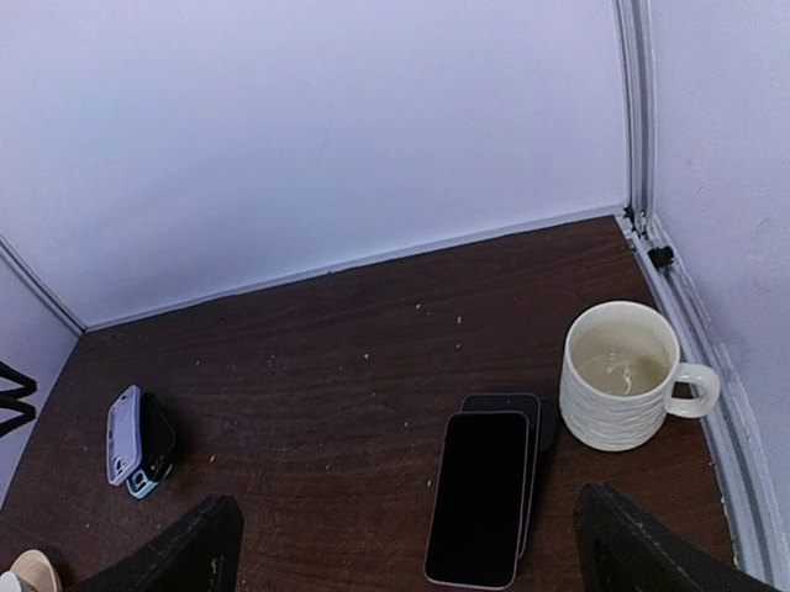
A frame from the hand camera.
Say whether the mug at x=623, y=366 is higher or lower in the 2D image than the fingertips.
In the 2D image, the mug at x=623, y=366 appears higher than the fingertips.

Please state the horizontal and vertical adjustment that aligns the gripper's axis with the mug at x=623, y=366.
In gripper coordinates, pointing the fingers straight at the mug at x=623, y=366 calls for a shift of 20 cm to the right and 11 cm down.

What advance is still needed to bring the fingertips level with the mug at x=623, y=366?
The mug at x=623, y=366: 23 cm.

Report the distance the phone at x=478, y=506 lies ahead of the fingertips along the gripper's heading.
14 cm from the fingertips.

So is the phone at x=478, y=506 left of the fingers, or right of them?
Right, that's it.

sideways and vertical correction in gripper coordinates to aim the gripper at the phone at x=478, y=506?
It's 6 cm to the right and 18 cm down.

